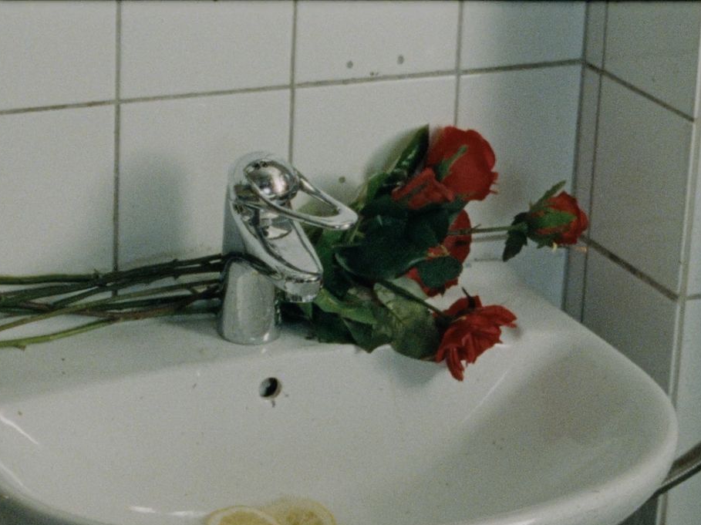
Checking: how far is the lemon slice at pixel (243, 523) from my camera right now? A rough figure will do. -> Roughly 7 feet
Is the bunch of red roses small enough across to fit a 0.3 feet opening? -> No
